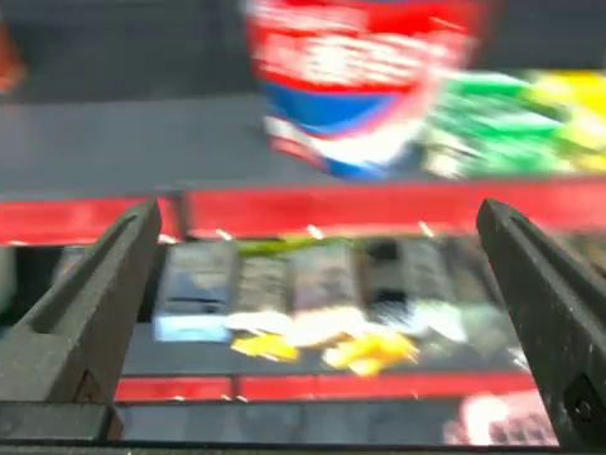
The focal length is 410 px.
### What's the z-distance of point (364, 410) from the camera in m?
0.941

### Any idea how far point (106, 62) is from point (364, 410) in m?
0.849

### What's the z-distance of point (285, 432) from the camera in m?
0.919

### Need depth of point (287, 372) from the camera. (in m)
0.627

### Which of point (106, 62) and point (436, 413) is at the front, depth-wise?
point (106, 62)

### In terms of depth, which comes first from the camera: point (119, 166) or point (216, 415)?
point (119, 166)

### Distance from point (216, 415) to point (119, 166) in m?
0.762

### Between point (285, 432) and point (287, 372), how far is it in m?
0.376

